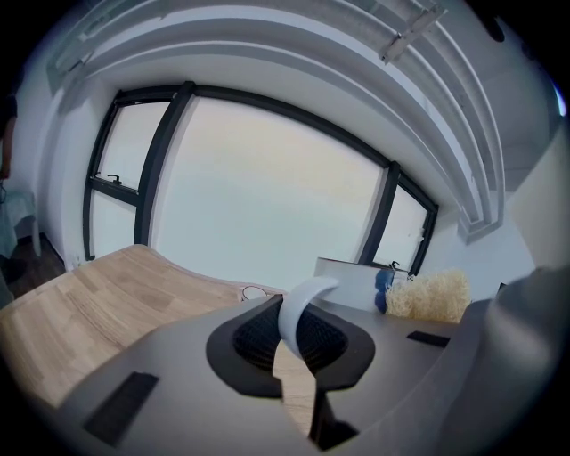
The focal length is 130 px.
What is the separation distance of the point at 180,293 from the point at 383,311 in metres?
0.517

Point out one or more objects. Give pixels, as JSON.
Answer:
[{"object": "wide window", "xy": [266, 196]}]

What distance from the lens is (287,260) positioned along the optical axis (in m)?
0.920

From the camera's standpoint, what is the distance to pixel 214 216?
2.618 ft

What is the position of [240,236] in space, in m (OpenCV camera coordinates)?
(-0.274, 0.037, 0.843)

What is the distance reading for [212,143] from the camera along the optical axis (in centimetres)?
71.7

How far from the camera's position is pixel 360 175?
0.904 metres

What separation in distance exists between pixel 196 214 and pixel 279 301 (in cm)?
89.2

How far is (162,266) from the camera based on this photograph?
42.9cm

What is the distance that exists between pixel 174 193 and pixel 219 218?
36.3 centimetres

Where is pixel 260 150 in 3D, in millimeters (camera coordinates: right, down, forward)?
(-146, -503, 774)

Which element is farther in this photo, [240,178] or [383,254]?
[383,254]

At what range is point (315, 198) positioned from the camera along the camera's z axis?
879 millimetres

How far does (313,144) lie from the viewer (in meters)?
0.815

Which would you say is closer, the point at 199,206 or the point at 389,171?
the point at 199,206

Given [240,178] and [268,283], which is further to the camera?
[268,283]

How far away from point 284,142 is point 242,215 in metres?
0.540

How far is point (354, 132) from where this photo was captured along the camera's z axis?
74.7cm
